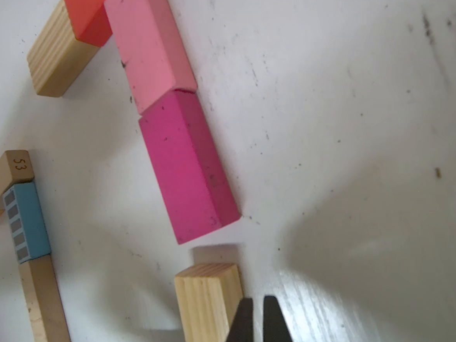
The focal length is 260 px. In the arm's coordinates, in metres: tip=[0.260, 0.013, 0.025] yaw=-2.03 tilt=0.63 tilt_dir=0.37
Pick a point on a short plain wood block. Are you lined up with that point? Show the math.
Short plain wood block: at (206, 309)
Going straight down, the gripper lands at: (281, 283)
Gap right in the image ≈ -0.032 m
Gap up in the image ≈ -0.012 m
Image right, in the arm's axes = (cos(yaw), sin(yaw)) = (cos(-2.03), sin(-2.03)) = (-0.443, -0.896)
Image up, in the arm's axes = (-sin(yaw), cos(yaw)) = (0.896, -0.443)
Move = gap right * image right + gap up * image up = -0.032 * (-0.443, -0.896) + (-0.012) * (0.896, -0.443) = (0.003, 0.034) m
Goal = tip + move = (0.260, 0.013) + (0.003, 0.034) = (0.263, 0.047) m
Length of the move = sqrt(0.003^2 + 0.034^2) = 0.034 m
Lined up (within 0.02 m)? 0.034 >= 0.02, so no
